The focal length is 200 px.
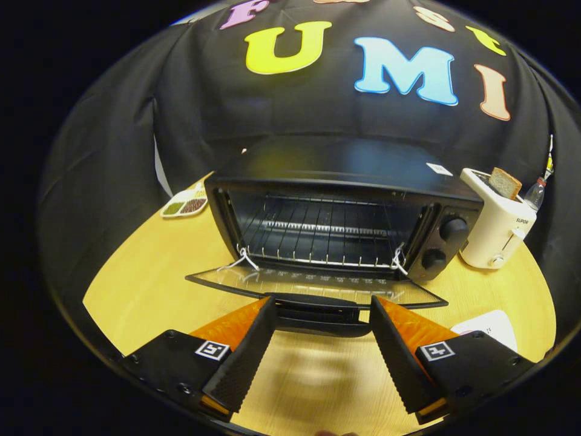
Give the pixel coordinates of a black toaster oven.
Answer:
(336,200)

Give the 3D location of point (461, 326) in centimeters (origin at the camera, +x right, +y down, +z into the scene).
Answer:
(24.7, 19.6, 15.9)

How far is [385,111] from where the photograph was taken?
467 mm

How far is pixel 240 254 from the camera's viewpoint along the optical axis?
0.28 m

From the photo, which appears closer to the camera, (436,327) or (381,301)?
(436,327)

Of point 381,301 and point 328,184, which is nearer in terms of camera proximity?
point 381,301

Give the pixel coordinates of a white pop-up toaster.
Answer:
(496, 227)

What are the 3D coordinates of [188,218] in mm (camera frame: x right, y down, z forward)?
(-276, 1, 469)

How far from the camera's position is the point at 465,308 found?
7.28 inches

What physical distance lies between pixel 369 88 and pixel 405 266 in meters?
0.59

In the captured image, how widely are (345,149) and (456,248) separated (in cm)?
22.3

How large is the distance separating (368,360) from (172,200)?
629mm

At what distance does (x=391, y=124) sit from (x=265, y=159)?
1.620 ft

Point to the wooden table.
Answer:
(136, 290)

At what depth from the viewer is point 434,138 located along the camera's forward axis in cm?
46.2

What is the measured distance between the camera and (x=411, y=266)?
21.7cm

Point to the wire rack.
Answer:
(318,233)

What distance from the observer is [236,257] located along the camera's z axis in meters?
0.28

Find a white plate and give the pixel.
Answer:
[490,327]

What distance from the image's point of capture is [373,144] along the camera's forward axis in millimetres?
294

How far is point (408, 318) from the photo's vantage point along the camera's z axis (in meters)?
0.09

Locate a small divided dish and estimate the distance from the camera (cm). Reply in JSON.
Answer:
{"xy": [184, 204], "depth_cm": 48.6}

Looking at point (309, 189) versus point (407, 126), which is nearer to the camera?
point (309, 189)
